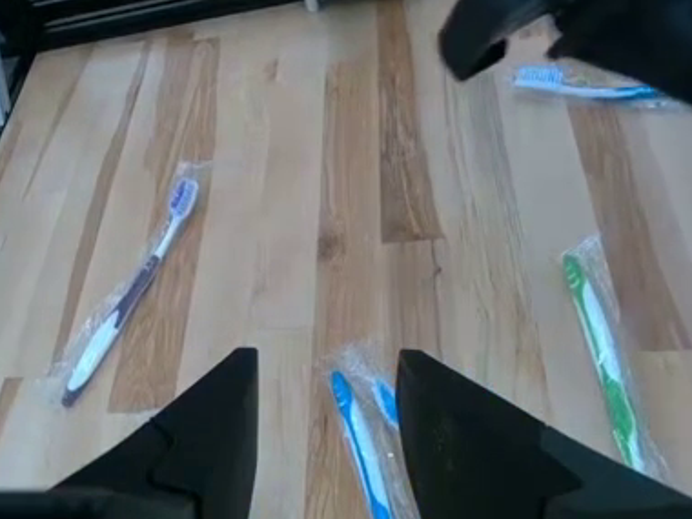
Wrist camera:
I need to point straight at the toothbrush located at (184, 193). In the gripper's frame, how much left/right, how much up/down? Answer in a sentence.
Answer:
It's 7.7 cm to the left and 4.7 cm down in the gripper's frame.
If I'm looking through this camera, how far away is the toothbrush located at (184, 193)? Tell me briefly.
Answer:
That's 44.6 cm.
